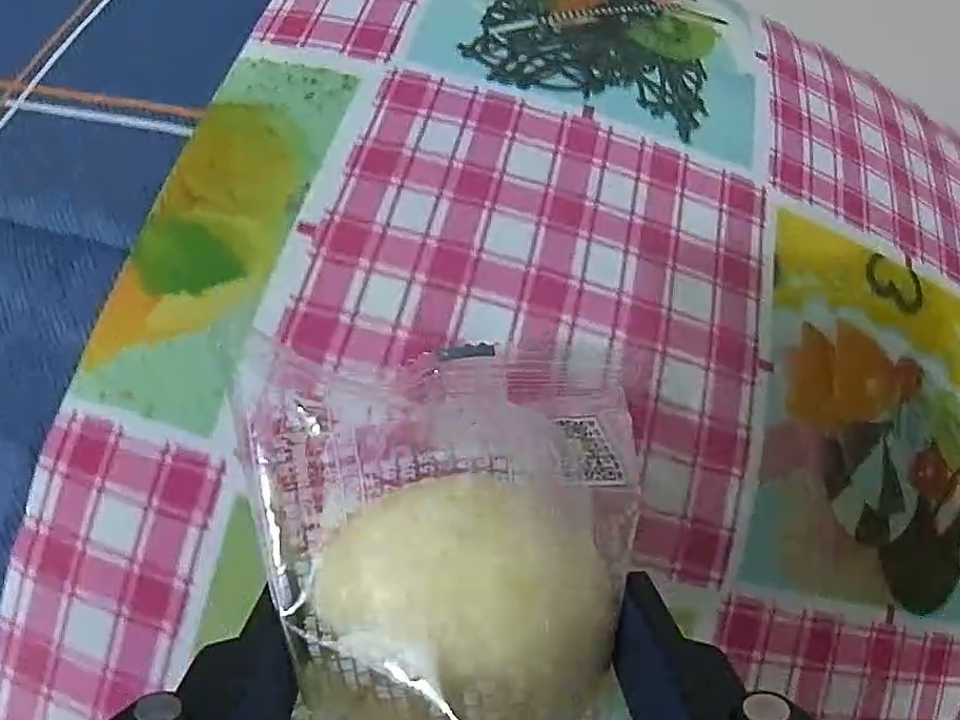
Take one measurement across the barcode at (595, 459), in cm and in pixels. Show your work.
Actual size ≈ 1.3 cm
Endpoints: (578, 416), (606, 486)
Apparent size = √((606 − 578)² + (486 − 416)²) = 75 px
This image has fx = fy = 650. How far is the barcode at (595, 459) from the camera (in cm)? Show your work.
Depth = focal length × actual size / apparent size = 650 × 1.3 / 75 = 11.3 cm
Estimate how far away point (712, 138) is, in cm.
18.0
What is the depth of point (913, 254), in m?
0.182
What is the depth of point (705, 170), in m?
0.177
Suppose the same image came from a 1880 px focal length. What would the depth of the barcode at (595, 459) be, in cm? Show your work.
Depth = focal length × actual size / apparent size = 1880 × 1.3 / 75 = 32.6 cm
